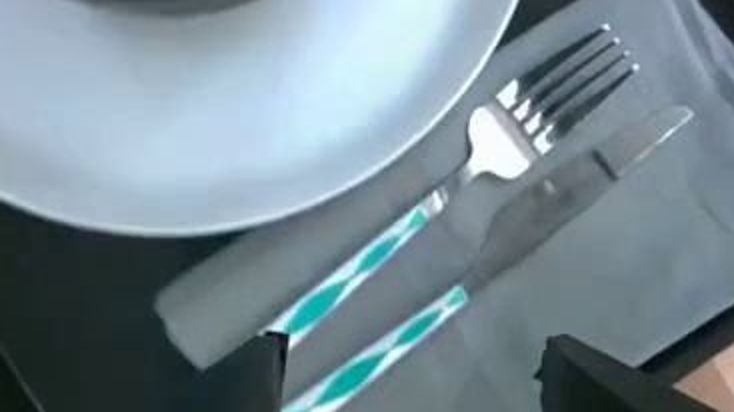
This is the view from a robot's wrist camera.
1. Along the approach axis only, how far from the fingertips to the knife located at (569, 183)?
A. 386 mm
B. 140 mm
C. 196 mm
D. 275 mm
B
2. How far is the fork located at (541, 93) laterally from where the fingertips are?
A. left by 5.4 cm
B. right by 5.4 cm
B
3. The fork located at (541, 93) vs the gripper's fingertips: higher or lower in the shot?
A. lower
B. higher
B
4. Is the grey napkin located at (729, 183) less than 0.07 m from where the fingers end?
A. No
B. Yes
A
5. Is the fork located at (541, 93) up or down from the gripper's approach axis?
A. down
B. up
B
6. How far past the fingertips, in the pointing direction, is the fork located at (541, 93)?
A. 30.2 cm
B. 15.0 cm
B
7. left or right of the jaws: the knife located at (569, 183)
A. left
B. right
B
